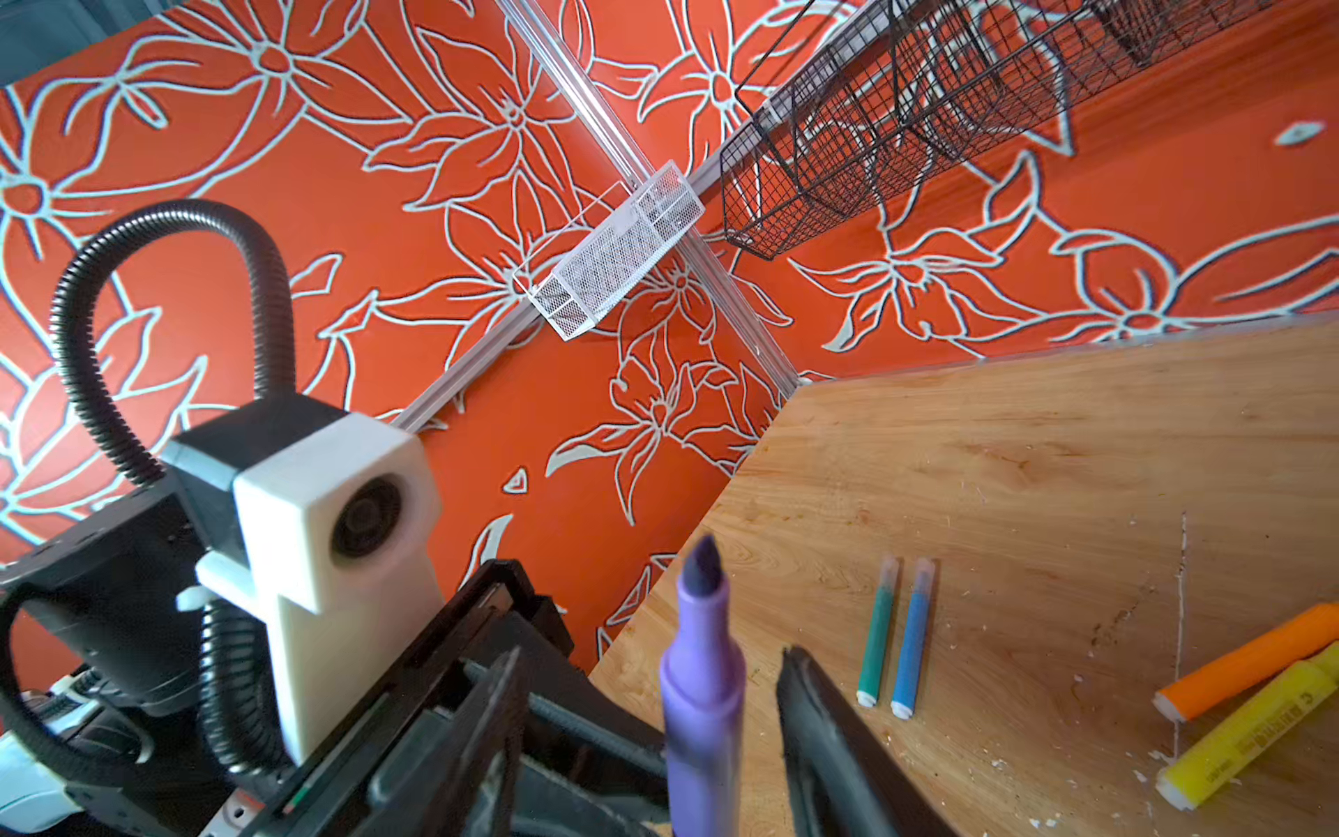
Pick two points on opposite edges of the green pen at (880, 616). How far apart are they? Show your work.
True size ~ 13.5 cm
Edge pixels: (865, 706), (891, 558)
Size in pixels = sqrt((891 - 865)**2 + (706 - 558)**2) = 150 px
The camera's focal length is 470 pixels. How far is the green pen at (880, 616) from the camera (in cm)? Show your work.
Depth = focal length * true size / size in pixels = 470 * 13.5 / 150 = 42.3 cm
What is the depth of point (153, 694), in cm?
15.1
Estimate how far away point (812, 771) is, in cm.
7.8
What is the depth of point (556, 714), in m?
0.125
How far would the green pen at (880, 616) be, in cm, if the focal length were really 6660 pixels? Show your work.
Depth = focal length * true size / size in pixels = 6660 * 13.5 / 150 = 599.4 cm
